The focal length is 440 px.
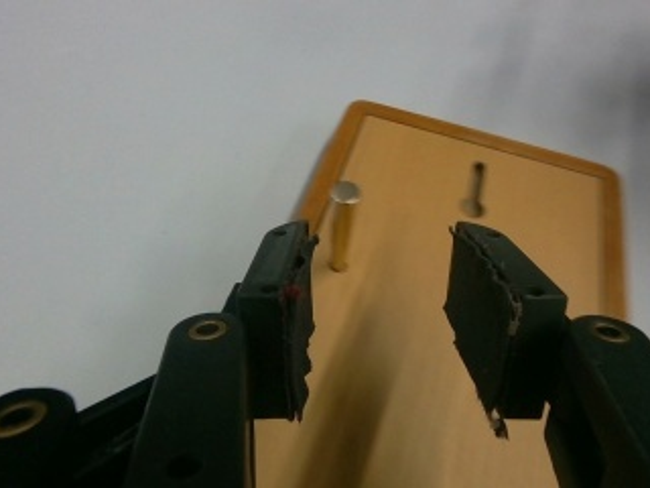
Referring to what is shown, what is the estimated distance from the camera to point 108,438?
0.063m

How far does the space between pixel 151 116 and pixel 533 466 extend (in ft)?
0.707

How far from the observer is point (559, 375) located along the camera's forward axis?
0.066m

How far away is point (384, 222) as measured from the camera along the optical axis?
6.46 inches

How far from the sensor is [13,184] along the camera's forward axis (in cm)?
19.6

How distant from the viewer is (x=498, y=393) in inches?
2.78

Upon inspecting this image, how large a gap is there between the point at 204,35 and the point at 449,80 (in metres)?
0.144

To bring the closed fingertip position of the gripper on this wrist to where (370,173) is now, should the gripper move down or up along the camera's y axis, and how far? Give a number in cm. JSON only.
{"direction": "up", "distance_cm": 3.4}

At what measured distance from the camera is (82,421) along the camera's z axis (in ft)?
0.201

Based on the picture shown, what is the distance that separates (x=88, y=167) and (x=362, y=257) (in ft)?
0.442

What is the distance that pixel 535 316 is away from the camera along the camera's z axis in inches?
2.64

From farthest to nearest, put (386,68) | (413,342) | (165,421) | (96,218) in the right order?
1. (386,68)
2. (96,218)
3. (413,342)
4. (165,421)

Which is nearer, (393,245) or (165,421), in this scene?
(165,421)

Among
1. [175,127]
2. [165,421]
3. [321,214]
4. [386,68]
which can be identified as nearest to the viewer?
[165,421]

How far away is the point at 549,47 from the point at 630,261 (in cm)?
14.7

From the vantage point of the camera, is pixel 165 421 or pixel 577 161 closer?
pixel 165 421

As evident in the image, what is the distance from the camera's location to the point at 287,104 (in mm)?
228

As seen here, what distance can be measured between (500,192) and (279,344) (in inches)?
5.10

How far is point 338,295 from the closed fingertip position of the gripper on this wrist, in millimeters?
41

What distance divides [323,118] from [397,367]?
13.4 cm

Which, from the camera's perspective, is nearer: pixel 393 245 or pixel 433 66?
pixel 393 245

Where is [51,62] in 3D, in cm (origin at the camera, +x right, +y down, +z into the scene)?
(-14.7, -9.8, 24.0)

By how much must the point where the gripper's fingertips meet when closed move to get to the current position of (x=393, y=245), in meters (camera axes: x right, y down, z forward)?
(0.010, -0.006, 0.047)

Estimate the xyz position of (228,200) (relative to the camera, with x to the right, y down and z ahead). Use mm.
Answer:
(-42, -19, 194)

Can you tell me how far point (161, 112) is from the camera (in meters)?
0.222

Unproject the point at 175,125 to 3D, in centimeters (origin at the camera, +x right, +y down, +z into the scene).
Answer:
(-7.3, -5.8, 21.8)

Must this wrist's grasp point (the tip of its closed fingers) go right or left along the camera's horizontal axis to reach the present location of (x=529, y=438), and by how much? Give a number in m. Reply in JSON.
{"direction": "right", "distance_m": 0.044}
